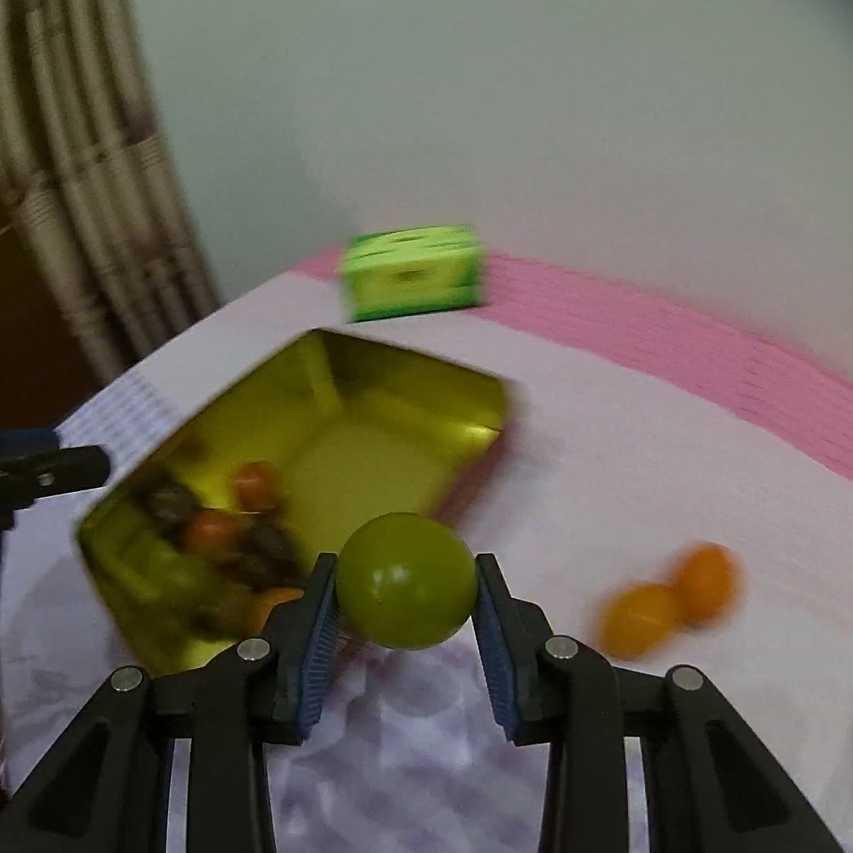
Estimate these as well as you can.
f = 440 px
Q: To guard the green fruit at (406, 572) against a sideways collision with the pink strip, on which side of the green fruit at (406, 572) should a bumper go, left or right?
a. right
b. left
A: a. right
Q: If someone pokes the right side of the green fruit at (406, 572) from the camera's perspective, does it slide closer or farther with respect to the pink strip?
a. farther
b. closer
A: a. farther
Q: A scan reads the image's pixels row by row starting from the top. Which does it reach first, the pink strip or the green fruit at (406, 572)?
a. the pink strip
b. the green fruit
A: a. the pink strip
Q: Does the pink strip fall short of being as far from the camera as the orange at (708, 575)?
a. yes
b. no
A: b. no
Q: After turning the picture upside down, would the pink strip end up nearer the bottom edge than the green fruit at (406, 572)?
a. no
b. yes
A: b. yes
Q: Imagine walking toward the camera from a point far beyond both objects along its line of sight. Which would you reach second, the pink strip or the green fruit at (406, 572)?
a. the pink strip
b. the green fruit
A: b. the green fruit
